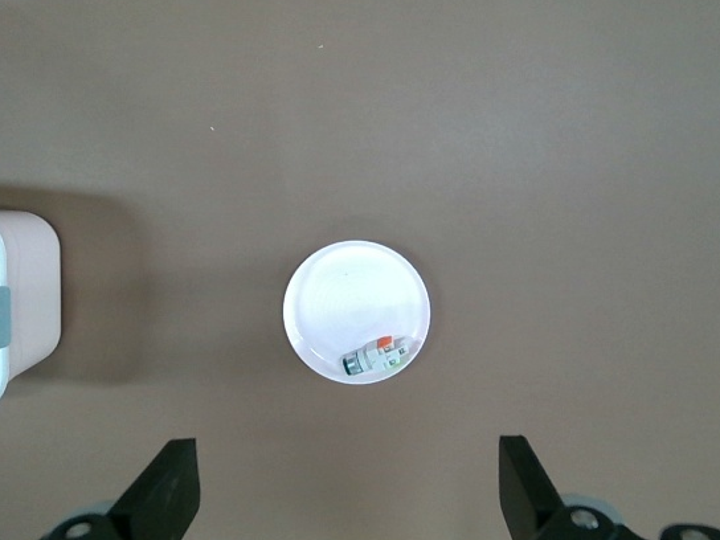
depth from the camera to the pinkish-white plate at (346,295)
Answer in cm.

Somewhere near 65.8 cm.

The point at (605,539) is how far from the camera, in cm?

9.7 cm or so.

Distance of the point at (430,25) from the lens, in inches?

23.8 in, roughly.

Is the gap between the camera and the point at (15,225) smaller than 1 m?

Yep

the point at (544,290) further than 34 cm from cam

Yep

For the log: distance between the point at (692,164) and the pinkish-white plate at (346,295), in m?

About 0.460 m, straight-line.

